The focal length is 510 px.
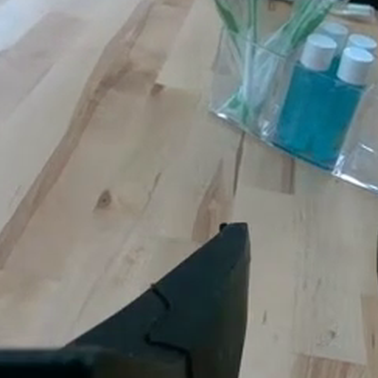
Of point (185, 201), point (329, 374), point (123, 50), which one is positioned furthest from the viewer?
point (123, 50)

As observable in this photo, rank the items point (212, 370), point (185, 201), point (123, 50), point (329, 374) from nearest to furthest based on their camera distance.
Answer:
point (212, 370), point (329, 374), point (185, 201), point (123, 50)

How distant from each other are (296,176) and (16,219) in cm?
16.8

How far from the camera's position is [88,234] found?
28.4 cm

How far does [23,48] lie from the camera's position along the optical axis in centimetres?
38.9

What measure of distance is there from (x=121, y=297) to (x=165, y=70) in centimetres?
19.2

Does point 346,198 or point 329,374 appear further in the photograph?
point 346,198

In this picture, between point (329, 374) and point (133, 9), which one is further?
point (133, 9)

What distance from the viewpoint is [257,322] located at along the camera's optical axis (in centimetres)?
25.7

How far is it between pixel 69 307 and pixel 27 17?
0.260m

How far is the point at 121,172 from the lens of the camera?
31.5 centimetres

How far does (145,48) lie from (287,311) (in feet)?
0.791

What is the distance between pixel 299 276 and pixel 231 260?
19.9 centimetres

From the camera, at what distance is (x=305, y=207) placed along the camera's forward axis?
30.9cm

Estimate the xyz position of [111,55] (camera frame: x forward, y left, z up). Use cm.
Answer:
(39.4, 5.8, 10.3)

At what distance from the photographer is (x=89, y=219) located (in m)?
0.291

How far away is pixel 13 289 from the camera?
0.259m

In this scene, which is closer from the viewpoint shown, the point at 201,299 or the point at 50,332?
the point at 201,299

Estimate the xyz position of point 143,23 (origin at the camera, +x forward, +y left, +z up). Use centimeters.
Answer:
(42.8, 3.7, 13.9)

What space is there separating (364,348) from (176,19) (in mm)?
315

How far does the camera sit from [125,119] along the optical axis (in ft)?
1.141

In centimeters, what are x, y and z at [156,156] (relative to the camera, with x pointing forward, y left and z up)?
(32.7, 1.9, 2.1)

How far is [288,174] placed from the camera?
1.072ft
